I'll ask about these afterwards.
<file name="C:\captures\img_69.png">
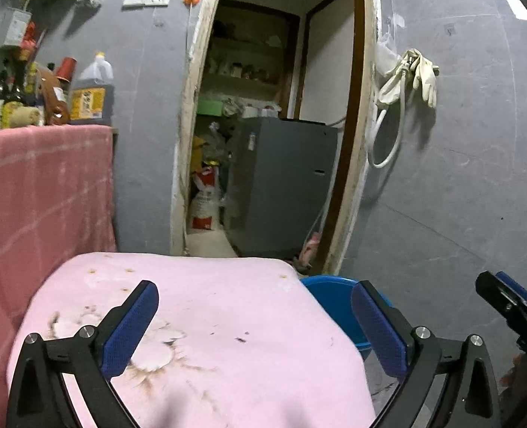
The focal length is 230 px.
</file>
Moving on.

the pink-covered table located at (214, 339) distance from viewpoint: 246mm
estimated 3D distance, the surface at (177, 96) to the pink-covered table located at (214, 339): 683mm
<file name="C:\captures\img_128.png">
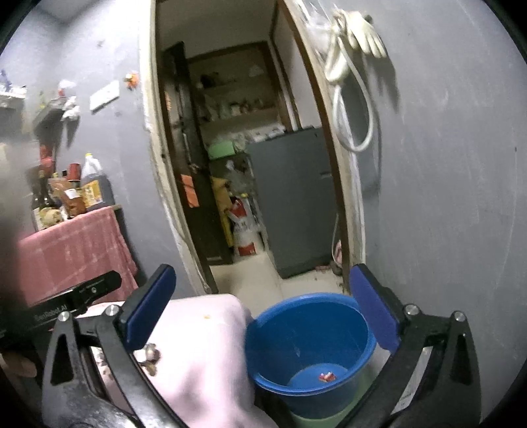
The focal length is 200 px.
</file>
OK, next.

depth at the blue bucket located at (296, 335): 454mm
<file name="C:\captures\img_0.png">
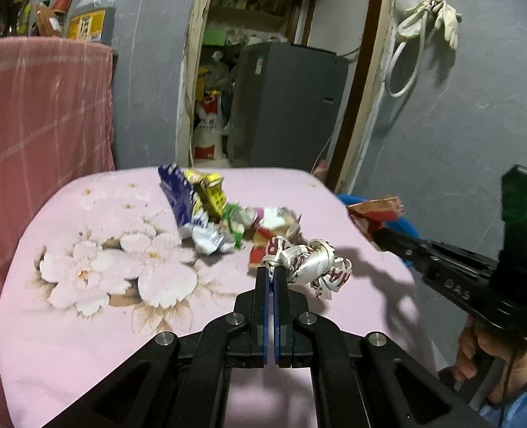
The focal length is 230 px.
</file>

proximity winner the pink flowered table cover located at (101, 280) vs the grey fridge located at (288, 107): the pink flowered table cover
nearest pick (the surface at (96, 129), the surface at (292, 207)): the surface at (292, 207)
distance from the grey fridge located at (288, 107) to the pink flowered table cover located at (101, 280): 1130mm
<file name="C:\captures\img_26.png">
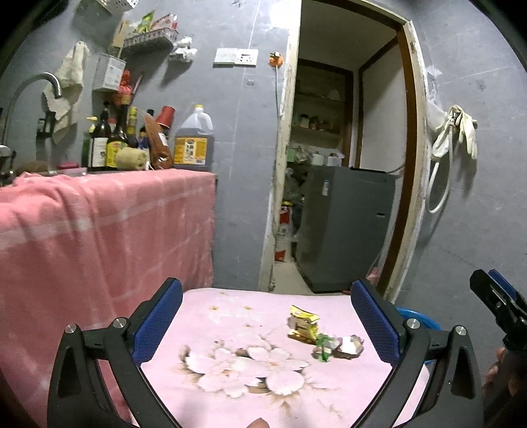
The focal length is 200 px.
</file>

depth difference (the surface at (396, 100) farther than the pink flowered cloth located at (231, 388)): 871mm
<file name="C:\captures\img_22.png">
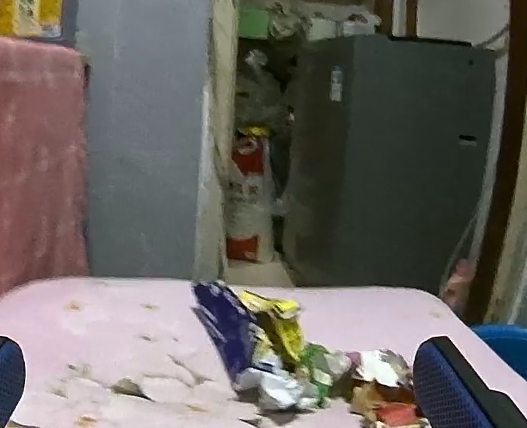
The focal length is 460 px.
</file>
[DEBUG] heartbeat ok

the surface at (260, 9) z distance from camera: 1874mm
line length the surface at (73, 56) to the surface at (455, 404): 652mm
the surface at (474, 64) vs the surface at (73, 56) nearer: the surface at (73, 56)
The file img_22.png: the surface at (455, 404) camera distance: 88mm
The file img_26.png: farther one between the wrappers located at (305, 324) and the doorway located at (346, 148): the doorway
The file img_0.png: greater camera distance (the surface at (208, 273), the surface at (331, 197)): the surface at (331, 197)
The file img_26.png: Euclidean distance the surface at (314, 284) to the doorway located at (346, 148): 1400mm
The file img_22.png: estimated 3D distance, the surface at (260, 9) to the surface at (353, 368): 1862mm
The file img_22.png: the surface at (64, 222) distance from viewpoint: 614mm
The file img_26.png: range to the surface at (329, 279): 1275mm
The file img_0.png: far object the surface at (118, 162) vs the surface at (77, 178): the surface at (118, 162)
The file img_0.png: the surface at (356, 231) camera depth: 270mm
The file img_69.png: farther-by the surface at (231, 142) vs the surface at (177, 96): 944mm
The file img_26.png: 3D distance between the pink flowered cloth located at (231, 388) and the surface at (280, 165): 700mm
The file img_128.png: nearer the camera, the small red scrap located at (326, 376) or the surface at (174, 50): the small red scrap located at (326, 376)
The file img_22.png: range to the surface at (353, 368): 301mm
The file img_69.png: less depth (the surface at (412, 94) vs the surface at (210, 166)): the surface at (412, 94)
